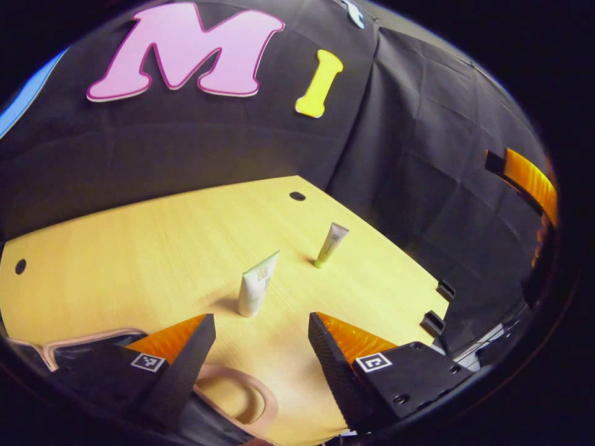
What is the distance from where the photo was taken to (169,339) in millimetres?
73

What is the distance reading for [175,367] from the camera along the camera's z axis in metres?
0.05

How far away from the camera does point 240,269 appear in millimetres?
331

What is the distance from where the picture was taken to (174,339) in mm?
75

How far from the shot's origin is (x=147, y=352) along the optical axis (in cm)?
5.4
